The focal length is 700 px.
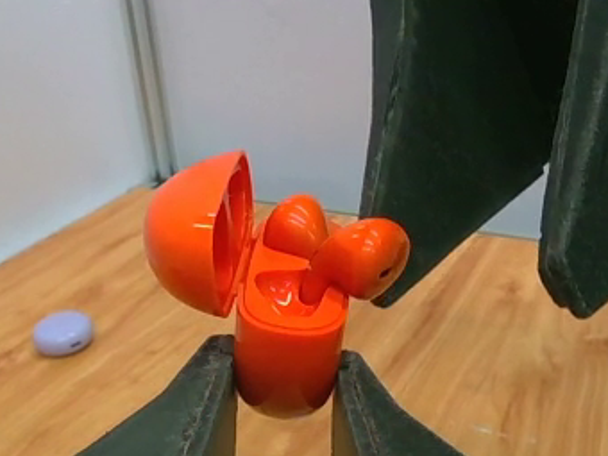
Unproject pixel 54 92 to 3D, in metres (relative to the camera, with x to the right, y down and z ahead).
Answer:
(-0.291, -0.158, 0.816)

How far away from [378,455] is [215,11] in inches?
33.32

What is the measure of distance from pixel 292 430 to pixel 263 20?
21.39 inches

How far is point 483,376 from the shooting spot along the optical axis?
1.650 ft

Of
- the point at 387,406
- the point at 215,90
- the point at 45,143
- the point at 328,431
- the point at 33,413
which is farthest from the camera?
the point at 215,90

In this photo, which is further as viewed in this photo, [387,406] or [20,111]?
[20,111]

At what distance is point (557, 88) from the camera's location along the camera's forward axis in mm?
181

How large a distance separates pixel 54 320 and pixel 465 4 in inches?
19.54

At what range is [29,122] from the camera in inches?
31.05

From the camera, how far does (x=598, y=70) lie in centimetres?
11.2

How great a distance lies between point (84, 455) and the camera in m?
0.09

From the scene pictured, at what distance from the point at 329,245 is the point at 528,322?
47.9 centimetres

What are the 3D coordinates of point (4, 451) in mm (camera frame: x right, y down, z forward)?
(-204, 152, 460)

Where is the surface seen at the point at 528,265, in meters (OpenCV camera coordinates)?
(0.208, 0.036, 0.653)

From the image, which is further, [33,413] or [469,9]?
[33,413]

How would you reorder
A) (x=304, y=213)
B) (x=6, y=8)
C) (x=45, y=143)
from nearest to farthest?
1. (x=304, y=213)
2. (x=6, y=8)
3. (x=45, y=143)

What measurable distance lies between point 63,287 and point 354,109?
39.0cm

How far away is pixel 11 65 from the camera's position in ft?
2.48

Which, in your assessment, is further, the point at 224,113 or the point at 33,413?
the point at 224,113

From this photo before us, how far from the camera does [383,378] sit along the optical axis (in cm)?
51.0

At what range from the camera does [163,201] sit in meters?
0.13

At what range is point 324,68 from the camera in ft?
2.74

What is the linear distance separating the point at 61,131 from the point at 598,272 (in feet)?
2.66
